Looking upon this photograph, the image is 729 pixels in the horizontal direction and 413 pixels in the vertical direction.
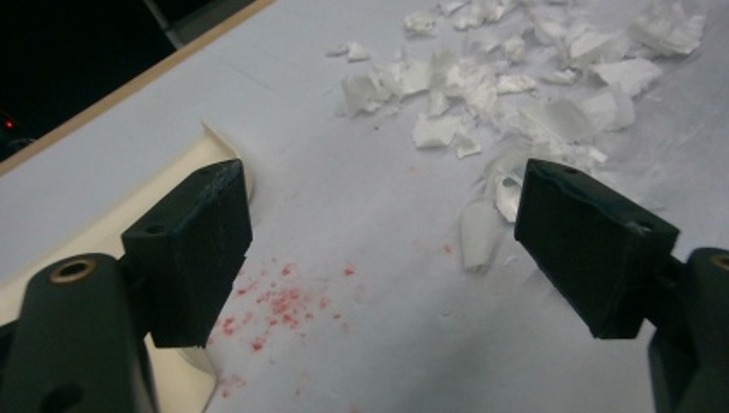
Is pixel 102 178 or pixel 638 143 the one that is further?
pixel 102 178

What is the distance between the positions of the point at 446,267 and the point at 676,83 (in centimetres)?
15.0

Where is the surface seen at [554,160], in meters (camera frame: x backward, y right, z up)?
(-0.158, 0.081, 0.020)

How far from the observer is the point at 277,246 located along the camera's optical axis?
0.193 metres

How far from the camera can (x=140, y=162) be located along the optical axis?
28.7 centimetres

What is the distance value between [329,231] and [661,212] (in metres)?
0.142

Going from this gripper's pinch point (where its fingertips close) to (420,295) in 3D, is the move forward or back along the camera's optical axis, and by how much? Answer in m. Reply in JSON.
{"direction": "forward", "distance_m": 0.047}

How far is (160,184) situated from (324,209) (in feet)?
0.427

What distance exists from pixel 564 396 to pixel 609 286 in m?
0.064

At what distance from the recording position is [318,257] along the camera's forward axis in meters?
0.181

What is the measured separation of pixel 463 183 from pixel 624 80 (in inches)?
3.90

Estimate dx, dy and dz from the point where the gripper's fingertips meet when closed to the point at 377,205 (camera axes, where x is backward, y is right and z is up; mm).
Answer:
(-83, 2, -4)

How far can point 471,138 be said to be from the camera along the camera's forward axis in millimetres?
199

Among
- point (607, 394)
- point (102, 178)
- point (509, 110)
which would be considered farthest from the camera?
point (102, 178)

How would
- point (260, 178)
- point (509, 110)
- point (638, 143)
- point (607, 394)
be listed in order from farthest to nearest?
point (260, 178) → point (509, 110) → point (638, 143) → point (607, 394)

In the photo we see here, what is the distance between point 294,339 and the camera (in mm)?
158

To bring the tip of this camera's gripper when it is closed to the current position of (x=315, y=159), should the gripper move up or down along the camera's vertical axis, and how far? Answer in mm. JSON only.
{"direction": "up", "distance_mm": 24}

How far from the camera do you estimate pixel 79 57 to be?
4.593 feet

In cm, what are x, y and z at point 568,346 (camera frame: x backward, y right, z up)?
(-12.8, 7.0, -4.8)

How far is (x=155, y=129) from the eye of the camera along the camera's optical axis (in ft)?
1.026

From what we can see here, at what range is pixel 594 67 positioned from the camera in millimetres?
199

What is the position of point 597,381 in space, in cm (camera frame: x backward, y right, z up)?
(-11.9, 7.5, -5.6)

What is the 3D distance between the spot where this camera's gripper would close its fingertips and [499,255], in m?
0.074

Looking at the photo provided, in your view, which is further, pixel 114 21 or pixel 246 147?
pixel 114 21

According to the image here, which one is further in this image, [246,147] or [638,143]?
[246,147]

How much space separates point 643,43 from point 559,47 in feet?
0.138

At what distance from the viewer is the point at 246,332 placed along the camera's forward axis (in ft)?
0.548
